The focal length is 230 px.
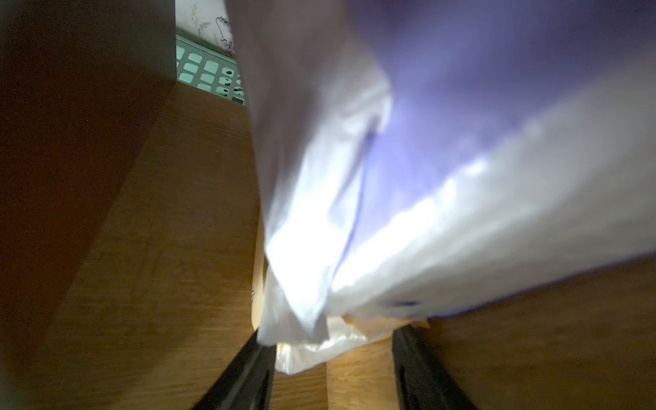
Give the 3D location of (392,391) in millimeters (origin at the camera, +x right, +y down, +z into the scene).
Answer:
(28, 77, 102)

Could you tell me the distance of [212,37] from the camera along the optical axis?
332 mm

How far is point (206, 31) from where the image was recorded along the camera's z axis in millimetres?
326

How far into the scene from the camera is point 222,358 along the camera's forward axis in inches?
4.94

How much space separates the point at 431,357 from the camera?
0.238ft

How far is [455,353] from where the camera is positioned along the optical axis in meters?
0.084

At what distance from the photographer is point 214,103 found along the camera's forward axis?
207 millimetres

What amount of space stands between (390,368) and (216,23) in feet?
1.364

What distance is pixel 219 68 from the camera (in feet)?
1.059

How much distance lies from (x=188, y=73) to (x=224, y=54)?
77 mm

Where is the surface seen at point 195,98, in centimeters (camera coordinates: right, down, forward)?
(-11.6, -8.6, 20.0)

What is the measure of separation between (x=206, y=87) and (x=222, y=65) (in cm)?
5.3

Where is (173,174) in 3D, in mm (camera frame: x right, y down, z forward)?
(-107, -19, 158)

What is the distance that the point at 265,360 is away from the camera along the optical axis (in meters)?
0.085

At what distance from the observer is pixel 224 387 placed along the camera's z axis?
0.063 metres
